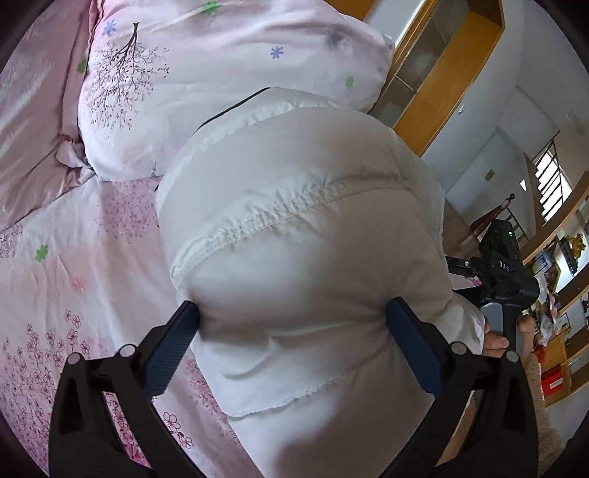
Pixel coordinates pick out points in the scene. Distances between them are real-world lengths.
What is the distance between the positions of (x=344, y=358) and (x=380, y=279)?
0.140 ft

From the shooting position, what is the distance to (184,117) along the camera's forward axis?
0.731 feet

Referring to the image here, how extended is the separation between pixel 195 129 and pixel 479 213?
481.6cm

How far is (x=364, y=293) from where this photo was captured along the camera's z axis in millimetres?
101

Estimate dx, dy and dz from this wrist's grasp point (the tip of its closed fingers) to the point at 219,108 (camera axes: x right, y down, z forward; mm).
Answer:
(-92, -199, 106)

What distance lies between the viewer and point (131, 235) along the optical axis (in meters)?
0.204

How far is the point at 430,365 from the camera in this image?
0.201 feet

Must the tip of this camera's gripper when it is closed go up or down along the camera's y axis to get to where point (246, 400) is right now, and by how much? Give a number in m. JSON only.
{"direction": "down", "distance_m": 0.042}

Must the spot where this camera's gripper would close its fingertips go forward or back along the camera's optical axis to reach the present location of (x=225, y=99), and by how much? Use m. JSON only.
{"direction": "forward", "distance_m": 0.101}

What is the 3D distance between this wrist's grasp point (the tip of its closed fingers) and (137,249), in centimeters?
17.9

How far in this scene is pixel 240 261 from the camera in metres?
0.102

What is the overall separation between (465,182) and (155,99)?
4.734 m

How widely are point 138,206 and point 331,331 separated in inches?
10.39

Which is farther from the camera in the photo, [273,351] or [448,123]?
[448,123]

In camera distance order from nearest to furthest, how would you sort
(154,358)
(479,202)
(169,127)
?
1. (154,358)
2. (169,127)
3. (479,202)

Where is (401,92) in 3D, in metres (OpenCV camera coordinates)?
(0.708, -0.973, 1.125)

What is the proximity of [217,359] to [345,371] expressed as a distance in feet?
0.201

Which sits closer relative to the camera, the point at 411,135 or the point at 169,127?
the point at 169,127

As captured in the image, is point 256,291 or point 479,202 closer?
point 256,291

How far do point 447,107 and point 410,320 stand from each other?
165.5 cm

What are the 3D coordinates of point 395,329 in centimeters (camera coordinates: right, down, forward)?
(4.8, 4.1, 9.2)

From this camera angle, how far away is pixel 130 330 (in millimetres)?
136

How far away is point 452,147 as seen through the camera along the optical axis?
163.8cm

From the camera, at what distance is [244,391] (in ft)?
0.287

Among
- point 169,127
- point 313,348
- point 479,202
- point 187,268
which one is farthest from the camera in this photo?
point 479,202

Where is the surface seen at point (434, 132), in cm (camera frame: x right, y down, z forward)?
(96.9, -74.5, 120.8)

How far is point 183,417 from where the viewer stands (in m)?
0.115
